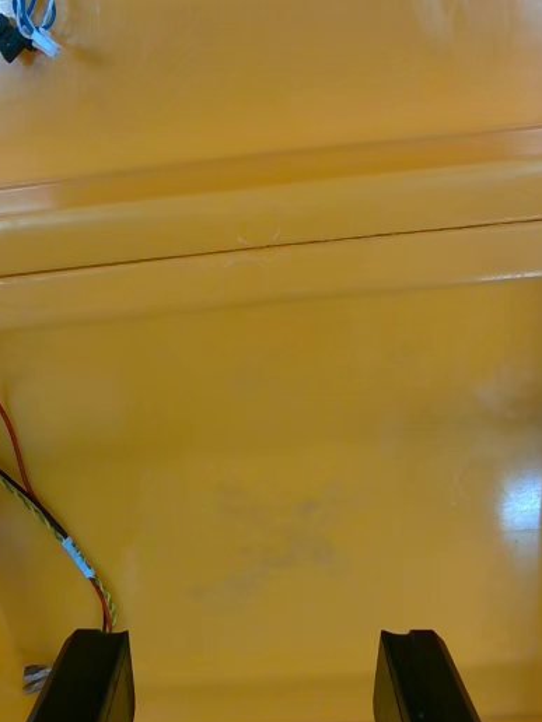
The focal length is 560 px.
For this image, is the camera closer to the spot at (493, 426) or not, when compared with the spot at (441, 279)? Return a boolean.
False

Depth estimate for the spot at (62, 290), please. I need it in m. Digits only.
0.147

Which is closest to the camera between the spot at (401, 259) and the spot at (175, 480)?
spot at (401, 259)

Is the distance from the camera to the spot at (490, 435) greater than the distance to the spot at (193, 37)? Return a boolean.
True

